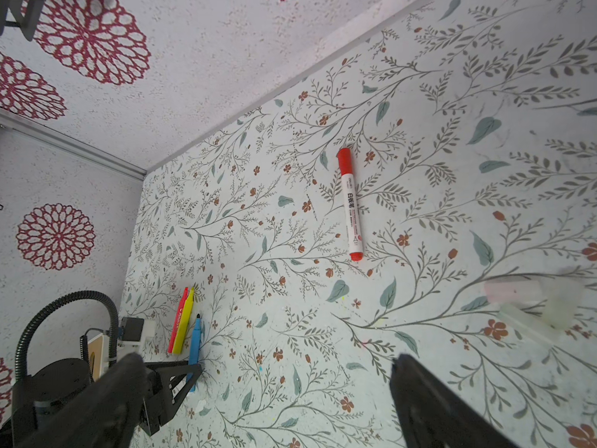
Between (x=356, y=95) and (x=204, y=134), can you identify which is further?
(x=204, y=134)

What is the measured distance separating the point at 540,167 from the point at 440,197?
79mm

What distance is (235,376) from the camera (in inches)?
15.45

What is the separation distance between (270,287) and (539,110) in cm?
35.3

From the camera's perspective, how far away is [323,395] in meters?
0.32

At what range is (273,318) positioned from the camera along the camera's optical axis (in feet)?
1.25

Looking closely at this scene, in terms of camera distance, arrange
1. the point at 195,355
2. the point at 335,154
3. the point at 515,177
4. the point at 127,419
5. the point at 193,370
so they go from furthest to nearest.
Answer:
the point at 195,355, the point at 193,370, the point at 335,154, the point at 515,177, the point at 127,419

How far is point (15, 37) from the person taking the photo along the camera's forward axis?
40.9 centimetres

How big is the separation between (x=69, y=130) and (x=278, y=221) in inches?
26.34

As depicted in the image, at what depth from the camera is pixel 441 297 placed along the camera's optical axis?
276mm

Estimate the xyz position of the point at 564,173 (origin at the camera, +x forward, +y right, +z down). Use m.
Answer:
(0.250, 0.226, -0.041)

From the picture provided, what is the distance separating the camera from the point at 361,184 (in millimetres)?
355

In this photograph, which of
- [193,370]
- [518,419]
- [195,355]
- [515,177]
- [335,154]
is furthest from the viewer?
[195,355]

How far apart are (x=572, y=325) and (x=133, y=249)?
834mm

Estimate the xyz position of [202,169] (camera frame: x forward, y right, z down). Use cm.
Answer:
(59.1, -22.9, -12.1)

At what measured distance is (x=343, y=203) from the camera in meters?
0.36

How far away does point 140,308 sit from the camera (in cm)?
60.4

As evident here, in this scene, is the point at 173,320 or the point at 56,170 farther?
the point at 56,170

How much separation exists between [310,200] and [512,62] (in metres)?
0.26

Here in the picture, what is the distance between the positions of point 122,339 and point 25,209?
1.718 feet

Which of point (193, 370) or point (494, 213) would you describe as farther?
point (193, 370)

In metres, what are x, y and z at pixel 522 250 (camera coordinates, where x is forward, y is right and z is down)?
(0.253, 0.194, 0.022)

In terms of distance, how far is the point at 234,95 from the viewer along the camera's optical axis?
1.831ft
